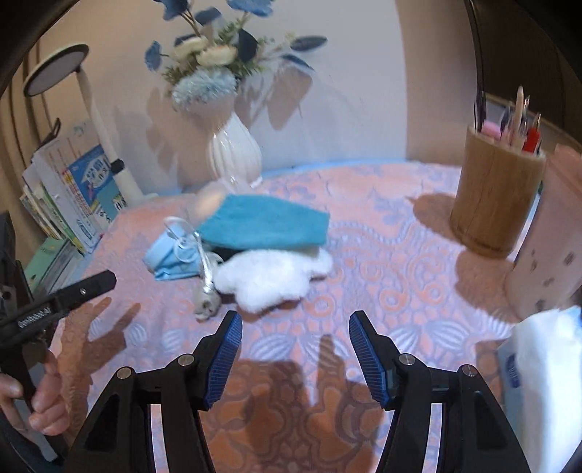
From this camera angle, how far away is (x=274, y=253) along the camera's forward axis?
177mm

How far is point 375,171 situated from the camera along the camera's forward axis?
310 mm

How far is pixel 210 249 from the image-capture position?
0.194 metres

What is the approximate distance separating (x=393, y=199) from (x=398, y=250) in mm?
89

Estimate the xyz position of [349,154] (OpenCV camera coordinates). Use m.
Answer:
(0.105, -0.191, 0.380)

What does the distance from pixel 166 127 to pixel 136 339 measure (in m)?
0.413

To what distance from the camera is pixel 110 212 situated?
41.7 cm

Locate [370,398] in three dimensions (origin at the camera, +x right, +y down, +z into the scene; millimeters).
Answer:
(51, 93, 120)

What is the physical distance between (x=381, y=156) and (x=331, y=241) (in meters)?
0.258

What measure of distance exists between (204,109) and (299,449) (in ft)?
1.257

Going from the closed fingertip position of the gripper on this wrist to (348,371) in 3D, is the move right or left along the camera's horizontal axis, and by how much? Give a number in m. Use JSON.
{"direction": "right", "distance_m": 0.037}

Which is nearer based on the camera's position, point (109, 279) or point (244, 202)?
point (109, 279)

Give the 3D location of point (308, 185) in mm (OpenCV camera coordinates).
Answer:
(22, -103, 315)

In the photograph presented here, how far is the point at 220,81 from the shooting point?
213 mm

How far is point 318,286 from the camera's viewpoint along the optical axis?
0.633 ft

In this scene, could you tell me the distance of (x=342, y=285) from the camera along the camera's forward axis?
19.0 cm

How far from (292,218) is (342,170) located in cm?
17.9

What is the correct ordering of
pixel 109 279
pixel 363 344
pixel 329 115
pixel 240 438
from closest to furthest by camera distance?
pixel 363 344 < pixel 240 438 < pixel 109 279 < pixel 329 115

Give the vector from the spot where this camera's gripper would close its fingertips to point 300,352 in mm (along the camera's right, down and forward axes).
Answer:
(4, 34, 25)

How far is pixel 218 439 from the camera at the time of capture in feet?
0.366

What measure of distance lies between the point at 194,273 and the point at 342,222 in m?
0.172

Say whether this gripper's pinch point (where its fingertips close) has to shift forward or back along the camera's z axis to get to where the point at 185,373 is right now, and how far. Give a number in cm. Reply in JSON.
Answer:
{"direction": "back", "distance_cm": 6.4}

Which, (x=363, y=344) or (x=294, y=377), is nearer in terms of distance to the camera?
(x=363, y=344)

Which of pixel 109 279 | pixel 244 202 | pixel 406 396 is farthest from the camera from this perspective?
pixel 244 202

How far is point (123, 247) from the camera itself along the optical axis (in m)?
0.306

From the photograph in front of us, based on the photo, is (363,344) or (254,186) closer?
(363,344)

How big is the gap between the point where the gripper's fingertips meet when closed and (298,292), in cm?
3.4
